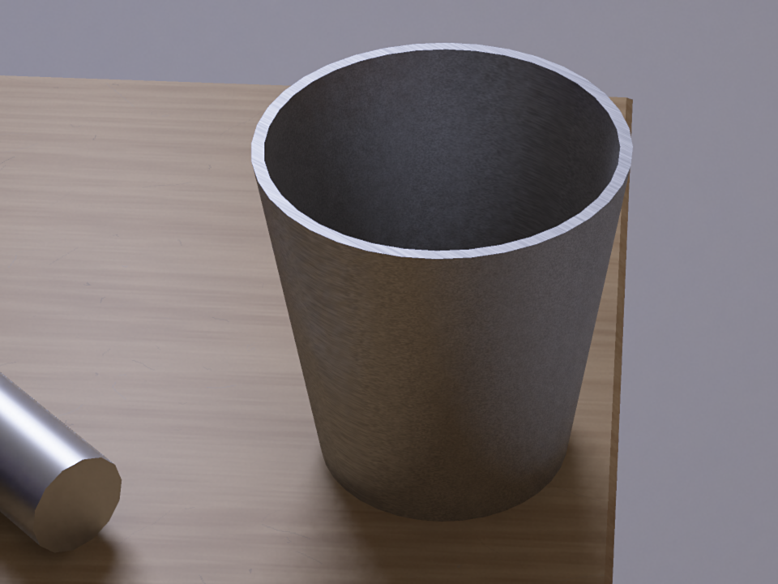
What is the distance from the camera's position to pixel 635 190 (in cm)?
238.9

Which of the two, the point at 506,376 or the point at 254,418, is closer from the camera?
the point at 506,376

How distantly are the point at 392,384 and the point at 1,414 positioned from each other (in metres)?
0.10

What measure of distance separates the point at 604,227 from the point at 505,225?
70 mm

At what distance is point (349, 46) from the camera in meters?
2.58

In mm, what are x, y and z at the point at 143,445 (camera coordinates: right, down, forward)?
(-64, 40, 740)

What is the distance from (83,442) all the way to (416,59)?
12.7cm

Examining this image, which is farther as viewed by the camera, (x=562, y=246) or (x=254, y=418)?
(x=254, y=418)

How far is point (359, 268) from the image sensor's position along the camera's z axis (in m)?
0.66

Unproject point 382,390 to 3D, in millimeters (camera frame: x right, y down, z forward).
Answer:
(-1, 24, 684)

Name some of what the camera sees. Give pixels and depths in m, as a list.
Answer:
- cup [442,332]: 0.665 m

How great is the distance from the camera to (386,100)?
2.369 feet

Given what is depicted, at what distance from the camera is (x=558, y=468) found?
72.8 centimetres

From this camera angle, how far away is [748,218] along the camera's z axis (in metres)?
2.35

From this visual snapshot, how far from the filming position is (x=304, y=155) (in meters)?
0.71

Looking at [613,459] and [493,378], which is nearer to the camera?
[493,378]

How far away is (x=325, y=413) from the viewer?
2.324 feet

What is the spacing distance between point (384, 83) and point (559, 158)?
4.8 centimetres
